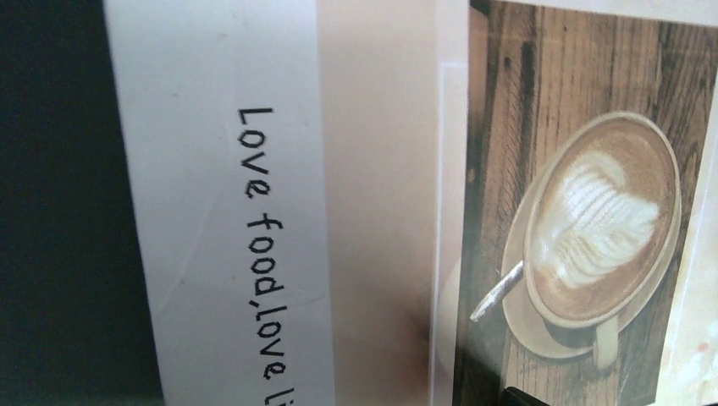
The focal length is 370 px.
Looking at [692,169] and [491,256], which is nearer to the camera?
[491,256]

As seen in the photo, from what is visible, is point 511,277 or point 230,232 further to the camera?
point 511,277

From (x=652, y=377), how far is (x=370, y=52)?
14.8 centimetres

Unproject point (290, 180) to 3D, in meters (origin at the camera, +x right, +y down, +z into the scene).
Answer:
(-0.013, -0.005, 0.067)

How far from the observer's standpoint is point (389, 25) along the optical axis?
0.221ft

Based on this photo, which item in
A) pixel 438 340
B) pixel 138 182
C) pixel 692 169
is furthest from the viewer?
pixel 692 169

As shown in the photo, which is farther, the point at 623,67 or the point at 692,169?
the point at 692,169

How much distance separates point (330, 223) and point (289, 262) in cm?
1.1

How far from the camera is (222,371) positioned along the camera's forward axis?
0.225 feet

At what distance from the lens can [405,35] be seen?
69 mm

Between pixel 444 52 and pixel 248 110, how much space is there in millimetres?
40

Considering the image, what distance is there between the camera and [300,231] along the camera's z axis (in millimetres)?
69

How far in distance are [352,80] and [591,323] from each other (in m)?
0.10

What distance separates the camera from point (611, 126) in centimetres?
9.5

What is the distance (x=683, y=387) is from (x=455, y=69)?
0.15m

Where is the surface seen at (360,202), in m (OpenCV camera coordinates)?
(0.000, -0.001, 0.072)

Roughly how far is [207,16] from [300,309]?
0.174ft

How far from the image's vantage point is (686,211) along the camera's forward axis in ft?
0.38

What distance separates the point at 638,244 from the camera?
4.36 inches

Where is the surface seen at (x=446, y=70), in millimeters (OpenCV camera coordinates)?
(17, -27, 73)

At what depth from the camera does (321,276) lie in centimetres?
7.2

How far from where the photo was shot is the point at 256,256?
6.7 cm

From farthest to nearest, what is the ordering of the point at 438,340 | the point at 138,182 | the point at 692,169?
1. the point at 692,169
2. the point at 438,340
3. the point at 138,182
